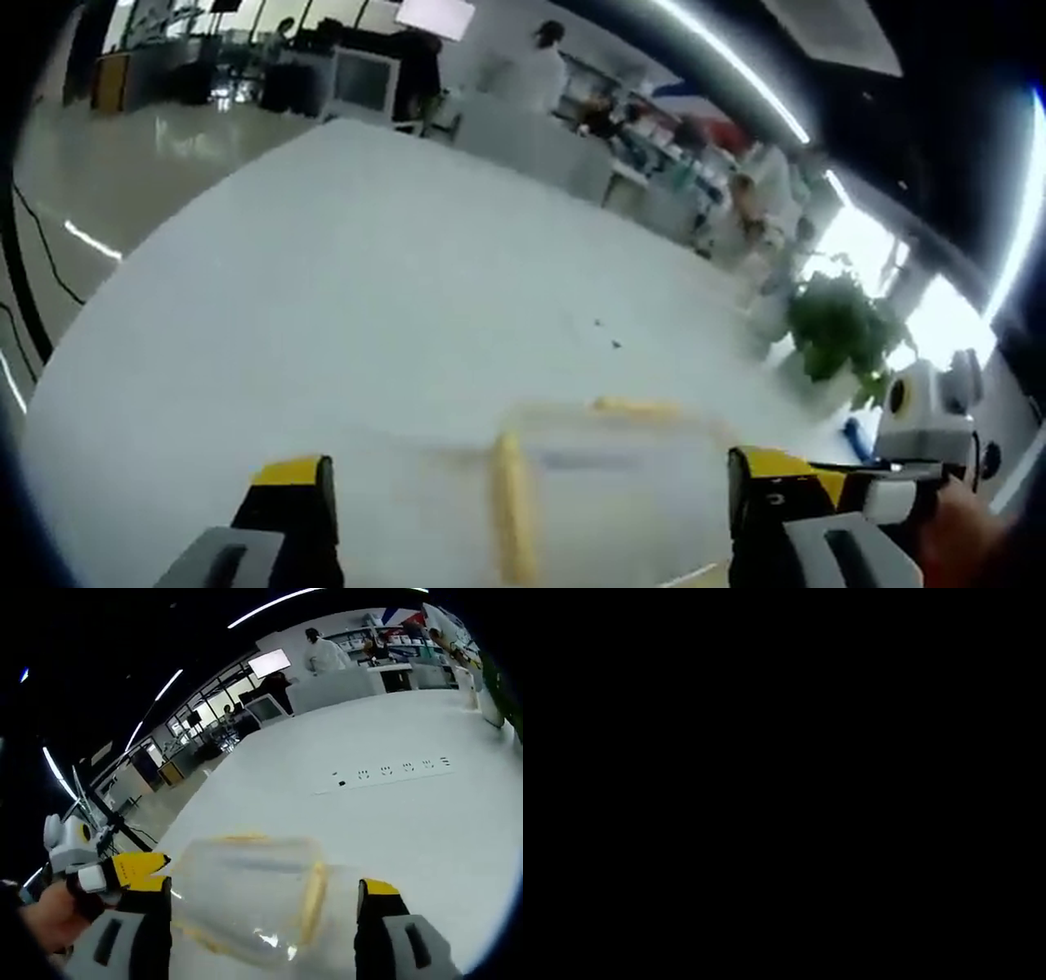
### Distance of the power strip at (392, 769) from camera < 1.3 feet? Answer in JSON.
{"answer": true}

### Report the depth value at the yellow latch at (313, 890). In feet, please. Answer in JSON.
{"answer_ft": 0.5}

### Is the spot at (355, 678) more than 4 feet from where the picture was taken? Answer in JSON.
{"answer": false}

### How far is the spot at (148, 818) from me, looking through this camera (feet)? Answer in JSON.
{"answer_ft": 11.9}

